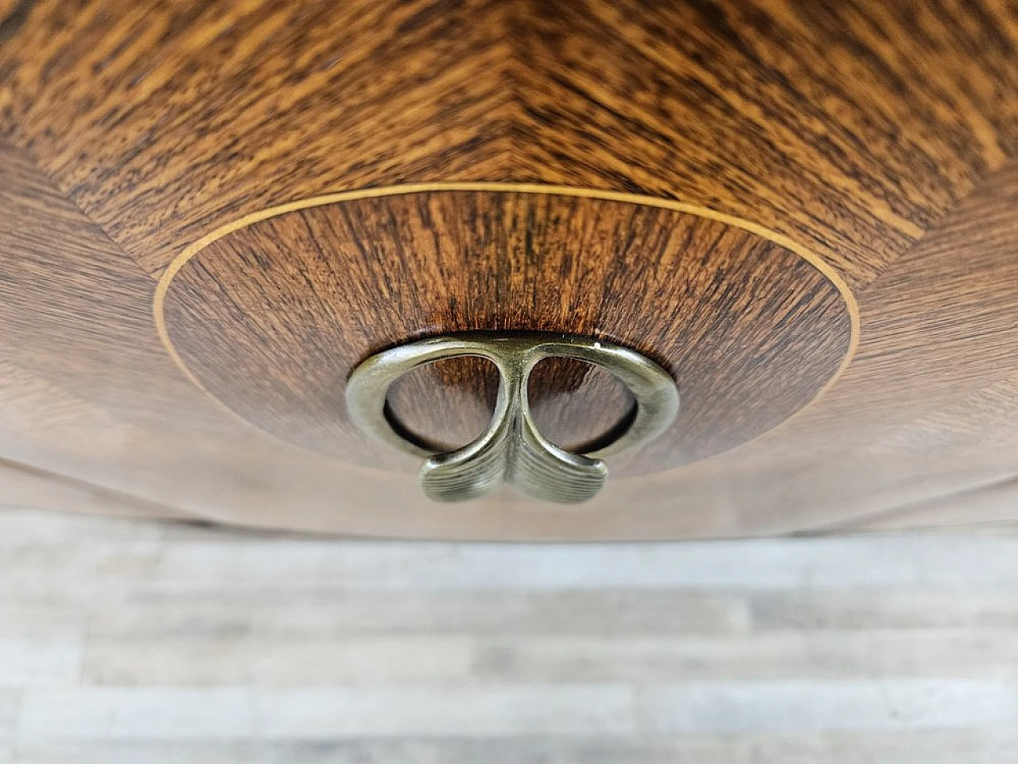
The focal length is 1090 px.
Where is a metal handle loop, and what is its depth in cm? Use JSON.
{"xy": [511, 415], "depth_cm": 22.3}
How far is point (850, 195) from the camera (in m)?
0.168
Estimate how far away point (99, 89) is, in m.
0.154
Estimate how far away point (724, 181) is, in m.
0.166
